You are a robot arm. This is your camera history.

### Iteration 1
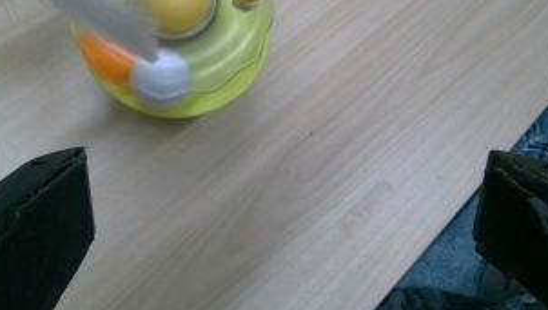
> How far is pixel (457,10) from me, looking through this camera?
0.268 m
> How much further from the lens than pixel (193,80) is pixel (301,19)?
0.077 m

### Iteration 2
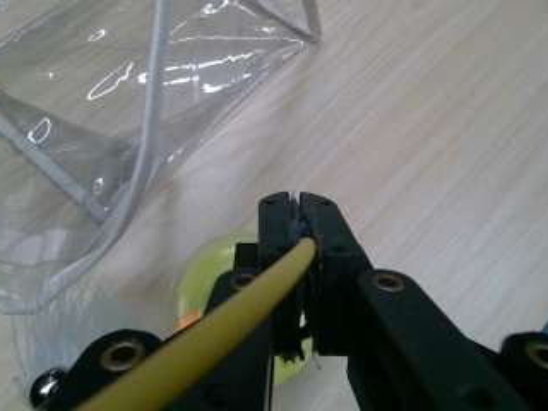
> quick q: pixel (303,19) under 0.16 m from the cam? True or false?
false
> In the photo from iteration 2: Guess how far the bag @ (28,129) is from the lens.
0.294 m
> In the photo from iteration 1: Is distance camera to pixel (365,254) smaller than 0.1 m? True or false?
false
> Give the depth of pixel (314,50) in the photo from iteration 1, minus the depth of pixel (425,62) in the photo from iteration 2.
-0.106 m
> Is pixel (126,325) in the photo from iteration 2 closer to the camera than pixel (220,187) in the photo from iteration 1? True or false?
false
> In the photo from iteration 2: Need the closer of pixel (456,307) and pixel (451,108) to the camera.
pixel (456,307)
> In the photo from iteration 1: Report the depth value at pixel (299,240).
0.204 m
